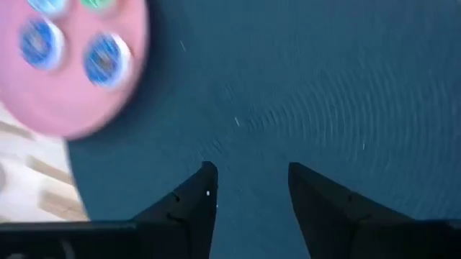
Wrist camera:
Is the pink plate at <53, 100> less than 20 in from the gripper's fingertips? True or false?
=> True.
